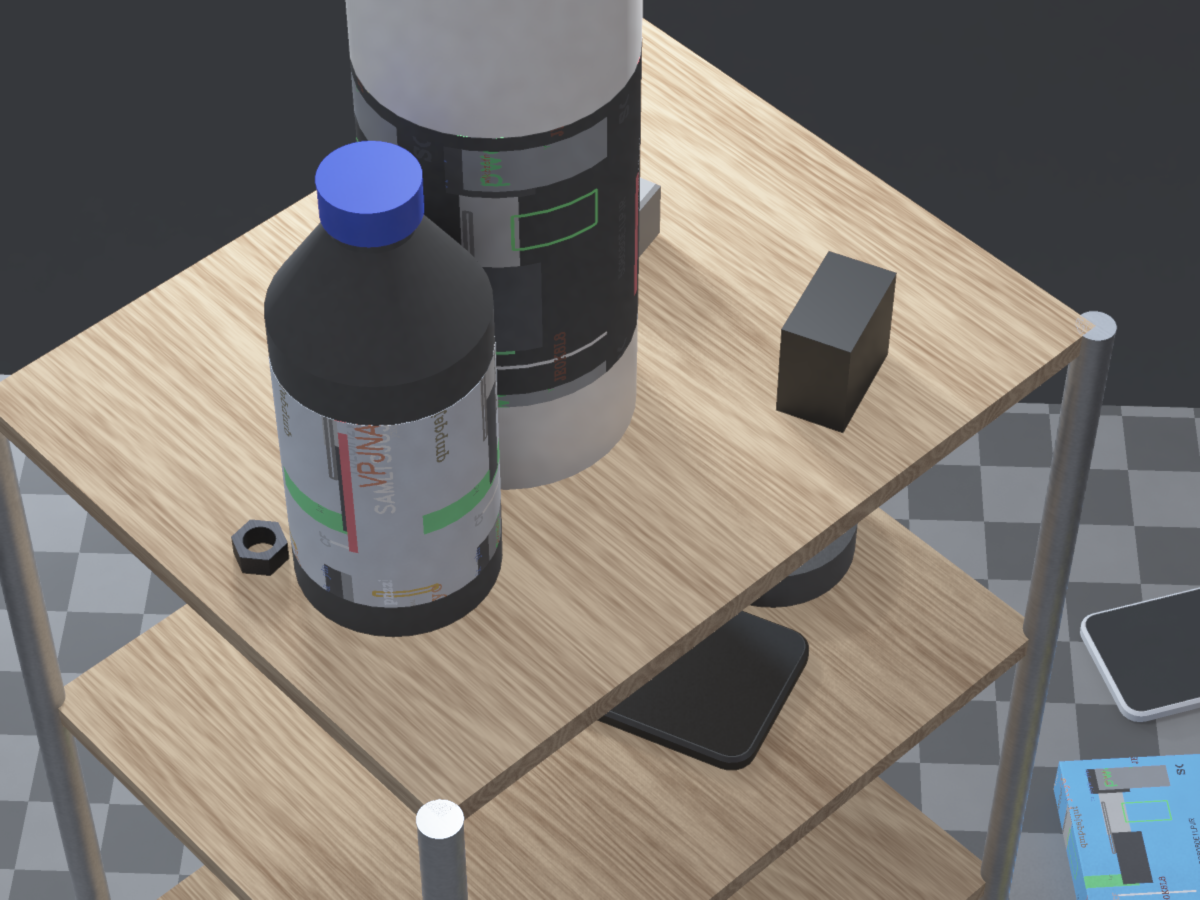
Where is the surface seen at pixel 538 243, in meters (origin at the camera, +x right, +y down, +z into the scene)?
(-0.019, -0.062, 0.883)

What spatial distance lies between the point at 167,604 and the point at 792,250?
65.3cm

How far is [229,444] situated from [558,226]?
16.1 centimetres

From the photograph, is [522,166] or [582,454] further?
[582,454]

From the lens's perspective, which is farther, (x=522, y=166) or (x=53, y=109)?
(x=53, y=109)

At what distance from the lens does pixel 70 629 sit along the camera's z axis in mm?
1585

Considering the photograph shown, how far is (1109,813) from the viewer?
147.3cm

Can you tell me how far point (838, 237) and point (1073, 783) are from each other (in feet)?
1.732

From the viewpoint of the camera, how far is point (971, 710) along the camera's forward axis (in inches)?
60.97

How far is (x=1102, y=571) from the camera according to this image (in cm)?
161.3

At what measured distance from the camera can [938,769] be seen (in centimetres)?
152.3

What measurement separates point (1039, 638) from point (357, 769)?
26.8 cm

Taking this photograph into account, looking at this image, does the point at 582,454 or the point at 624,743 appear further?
the point at 624,743

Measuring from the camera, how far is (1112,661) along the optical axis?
1560mm

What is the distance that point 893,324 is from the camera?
101.6 centimetres

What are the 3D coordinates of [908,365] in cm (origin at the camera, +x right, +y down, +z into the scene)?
(10.6, -2.9, 100.3)

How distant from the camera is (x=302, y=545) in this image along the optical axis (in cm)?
91.2
